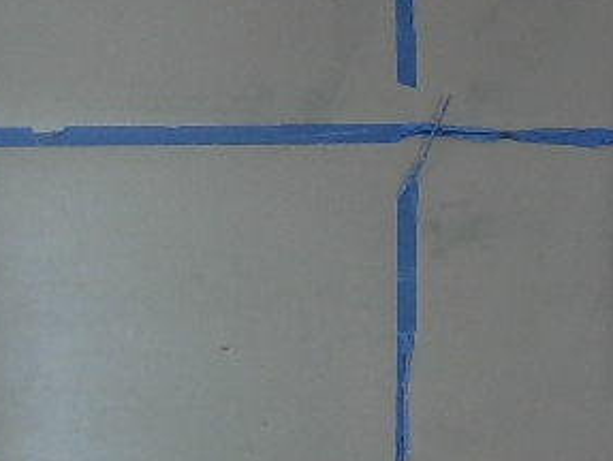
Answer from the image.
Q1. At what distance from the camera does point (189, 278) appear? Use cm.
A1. approx. 50.6 cm

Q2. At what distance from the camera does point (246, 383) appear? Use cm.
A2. approx. 51.1 cm

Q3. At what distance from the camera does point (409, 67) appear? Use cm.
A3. approx. 49.6 cm

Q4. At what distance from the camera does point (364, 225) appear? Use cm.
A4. approx. 50.3 cm

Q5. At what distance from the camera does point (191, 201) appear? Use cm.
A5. approx. 50.3 cm

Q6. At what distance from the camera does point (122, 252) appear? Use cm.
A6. approx. 50.6 cm

